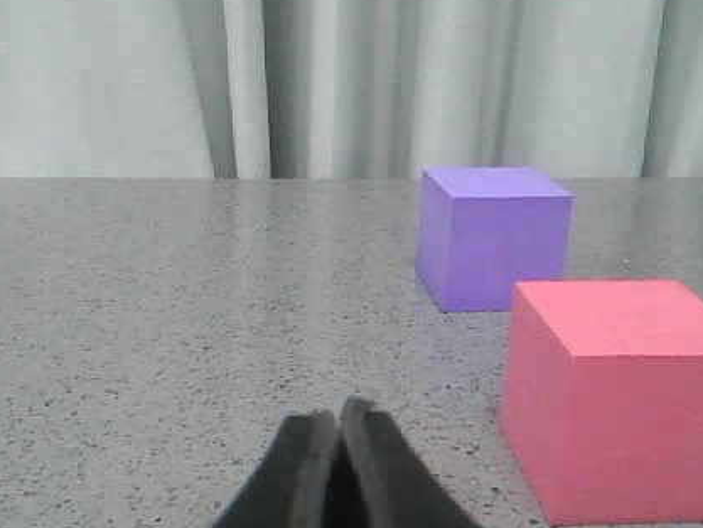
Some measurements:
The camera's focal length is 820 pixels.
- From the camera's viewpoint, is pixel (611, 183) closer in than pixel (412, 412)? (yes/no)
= no
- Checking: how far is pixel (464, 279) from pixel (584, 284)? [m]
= 0.119
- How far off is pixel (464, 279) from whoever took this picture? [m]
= 0.408
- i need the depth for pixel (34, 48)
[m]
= 0.610
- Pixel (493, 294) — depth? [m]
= 0.413
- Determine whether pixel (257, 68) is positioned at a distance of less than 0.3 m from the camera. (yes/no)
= no
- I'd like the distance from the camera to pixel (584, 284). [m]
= 0.292
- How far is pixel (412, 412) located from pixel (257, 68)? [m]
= 0.390
